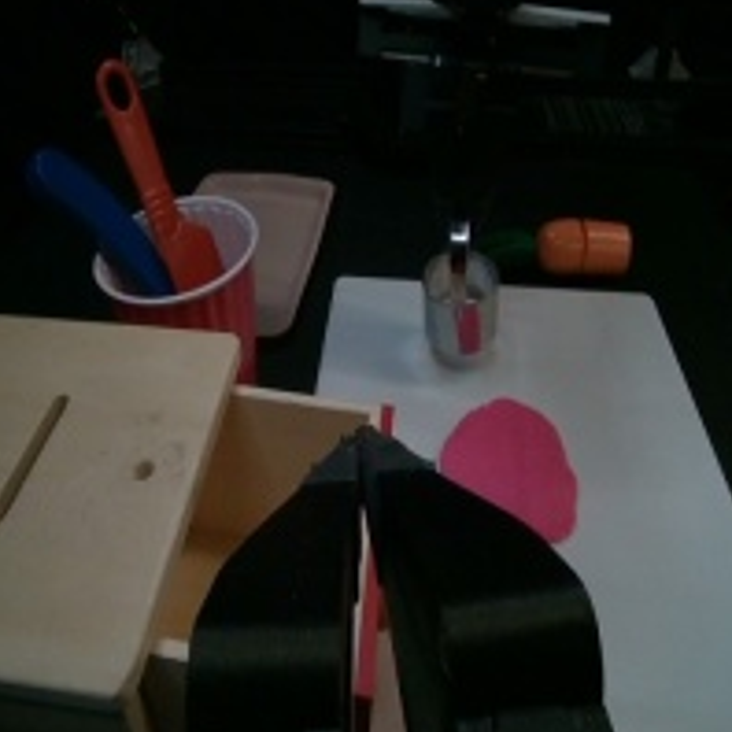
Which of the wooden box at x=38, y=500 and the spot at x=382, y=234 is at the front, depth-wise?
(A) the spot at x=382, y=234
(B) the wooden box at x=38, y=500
B

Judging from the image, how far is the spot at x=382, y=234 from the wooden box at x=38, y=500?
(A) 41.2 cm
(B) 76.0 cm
A

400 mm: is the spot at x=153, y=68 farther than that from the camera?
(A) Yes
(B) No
A

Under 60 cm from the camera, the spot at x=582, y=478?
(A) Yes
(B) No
A

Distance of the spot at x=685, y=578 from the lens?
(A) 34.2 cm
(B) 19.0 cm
A

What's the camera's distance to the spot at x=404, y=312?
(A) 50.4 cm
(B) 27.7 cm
A

